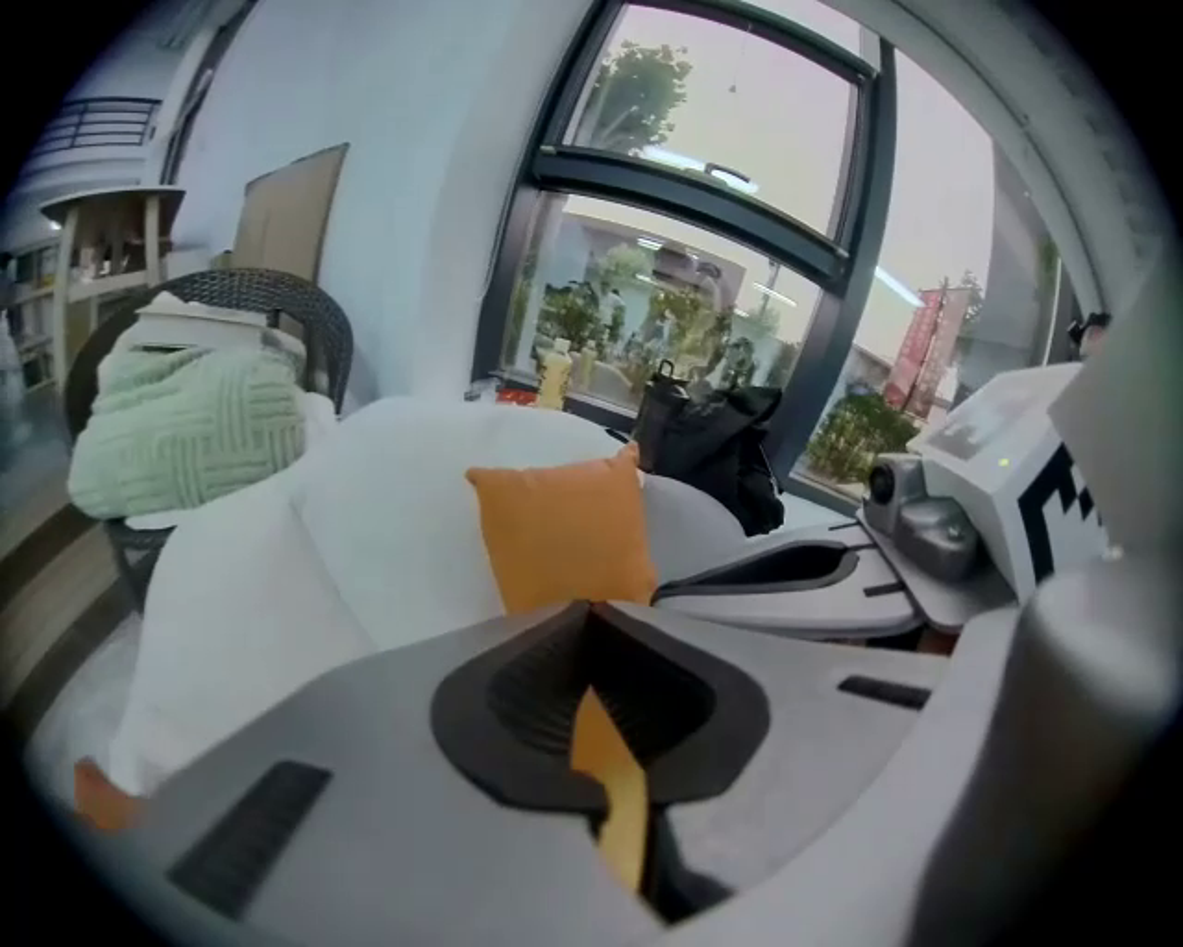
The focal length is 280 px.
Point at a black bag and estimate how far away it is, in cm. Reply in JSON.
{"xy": [708, 444], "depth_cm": 47.0}
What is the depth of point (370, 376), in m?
0.517
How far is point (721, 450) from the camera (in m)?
0.465
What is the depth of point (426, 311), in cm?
46.7
